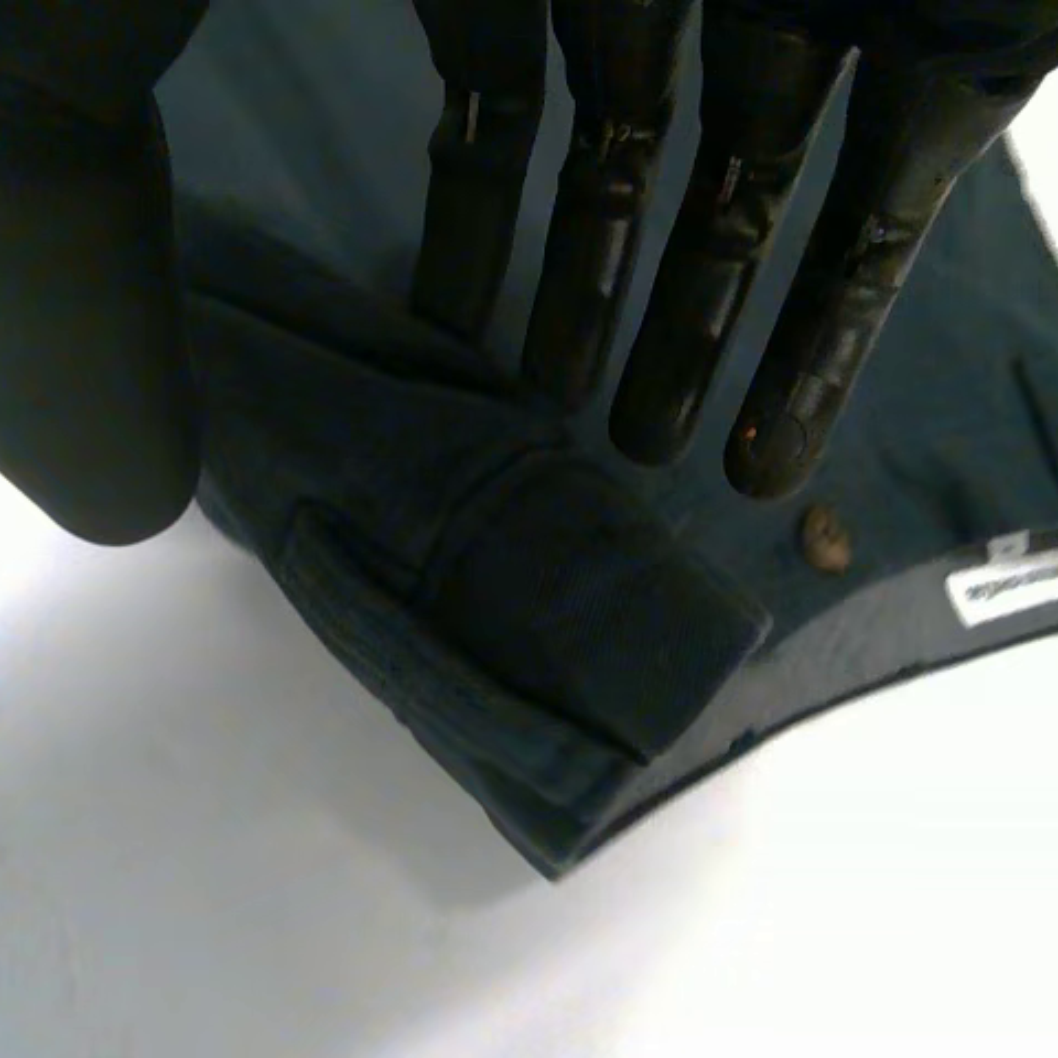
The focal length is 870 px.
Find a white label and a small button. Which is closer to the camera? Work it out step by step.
White label: pixel (1023, 585), depth ≈ 27.1 cm
Small button: pixel (816, 538), depth ≈ 24.2 cm
Depths: 24.2 < 27.1
Closer: small button
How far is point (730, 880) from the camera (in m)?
0.201
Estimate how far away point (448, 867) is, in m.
0.176
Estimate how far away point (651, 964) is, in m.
0.185
